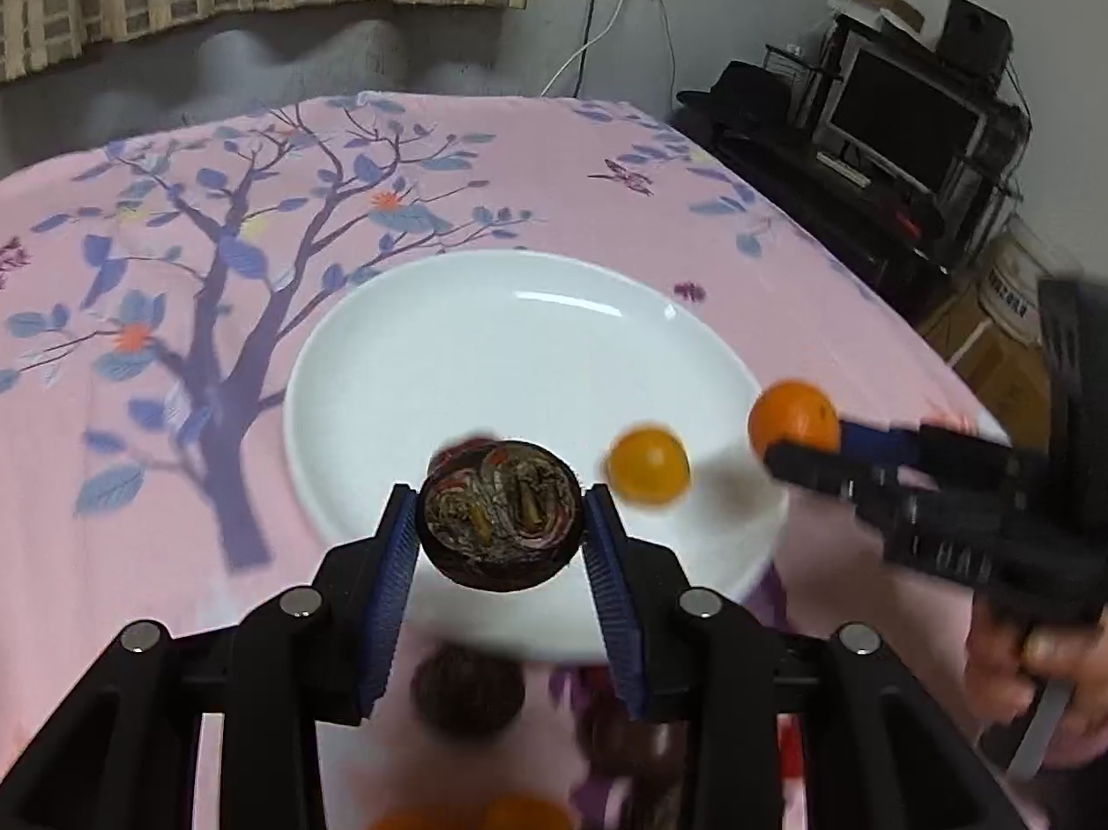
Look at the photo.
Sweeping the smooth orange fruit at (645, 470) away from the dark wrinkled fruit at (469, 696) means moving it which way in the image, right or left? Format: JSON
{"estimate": "right"}
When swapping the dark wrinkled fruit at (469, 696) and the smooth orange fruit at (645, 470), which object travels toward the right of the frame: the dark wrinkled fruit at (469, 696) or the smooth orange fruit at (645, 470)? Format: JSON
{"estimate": "the dark wrinkled fruit"}
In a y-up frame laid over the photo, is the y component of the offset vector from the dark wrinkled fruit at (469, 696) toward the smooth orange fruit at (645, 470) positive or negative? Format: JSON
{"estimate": "positive"}
